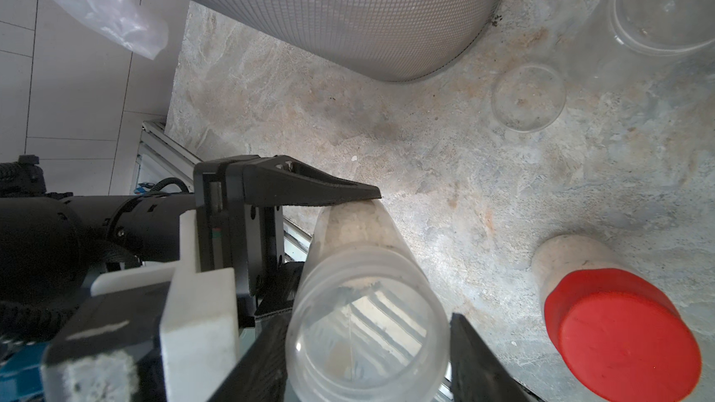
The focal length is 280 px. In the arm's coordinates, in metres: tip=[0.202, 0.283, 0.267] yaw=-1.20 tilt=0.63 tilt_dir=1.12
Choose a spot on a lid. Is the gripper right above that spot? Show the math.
Lid: pixel (622, 338)
Going straight down, the gripper lands at: (464, 210)
Offset right in the picture ≈ 0.106 m
Offset up in the picture ≈ -0.044 m
Picture right, in the arm's axes = (cos(yaw), sin(yaw)) = (cos(-1.20), sin(-1.20)) = (0.362, -0.932)
Picture up, in the arm's axes = (-sin(yaw), cos(yaw)) = (0.932, 0.362)
Move = offset right × picture right + offset up × picture up = 0.106 × (0.362, -0.932) + (-0.044) × (0.932, 0.362) = (-0.003, -0.115) m
Goal = tip + move = (0.202, 0.283) + (-0.003, -0.115) = (0.199, 0.168) m
Distance to move = √((-0.003)² + (-0.115)²) = 0.115 m
Lined up (within 0.02 m)? 0.115 ≥ 0.02, so no
